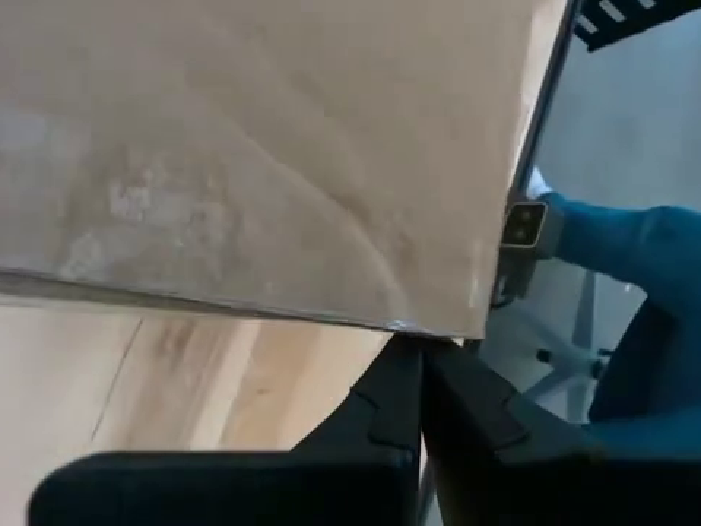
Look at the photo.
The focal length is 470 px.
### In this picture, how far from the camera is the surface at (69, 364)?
About 0.296 m

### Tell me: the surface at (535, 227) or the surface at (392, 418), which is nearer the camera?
The surface at (392, 418)

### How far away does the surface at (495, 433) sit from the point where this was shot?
About 0.059 m

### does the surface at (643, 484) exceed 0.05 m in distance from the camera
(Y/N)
N

